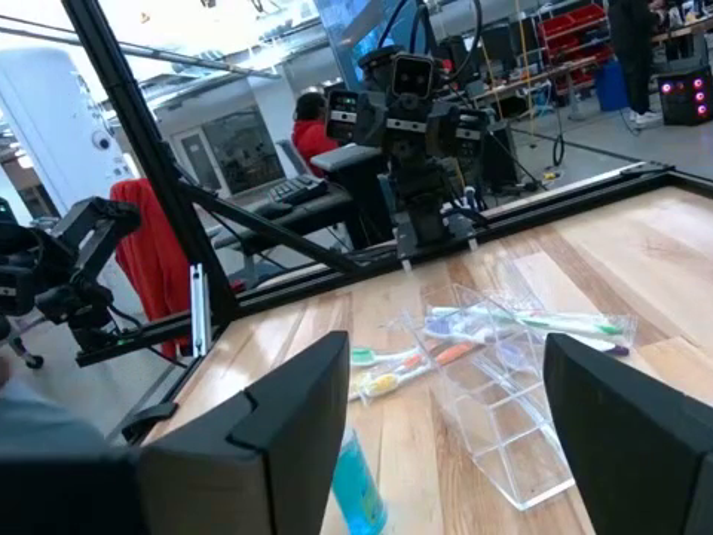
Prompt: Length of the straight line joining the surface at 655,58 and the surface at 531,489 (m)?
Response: Around 5.78 m, point to point.

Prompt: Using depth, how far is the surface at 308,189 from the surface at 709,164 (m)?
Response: That's roughly 3.24 m.

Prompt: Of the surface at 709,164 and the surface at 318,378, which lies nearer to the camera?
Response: It looks like the surface at 318,378 is nearer.

